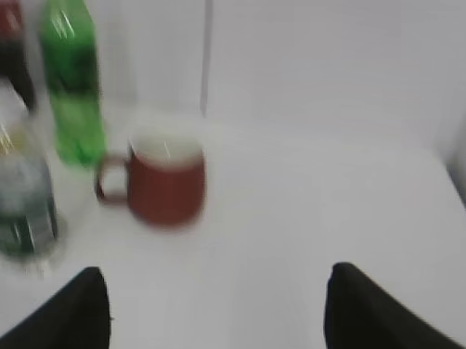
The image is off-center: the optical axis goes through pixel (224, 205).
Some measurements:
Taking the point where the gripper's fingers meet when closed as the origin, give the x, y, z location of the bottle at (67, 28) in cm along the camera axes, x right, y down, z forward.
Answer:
(-15.7, -20.4, 34.0)
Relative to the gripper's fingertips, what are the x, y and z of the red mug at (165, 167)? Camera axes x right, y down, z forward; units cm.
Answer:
(-5.5, -6.2, 31.1)
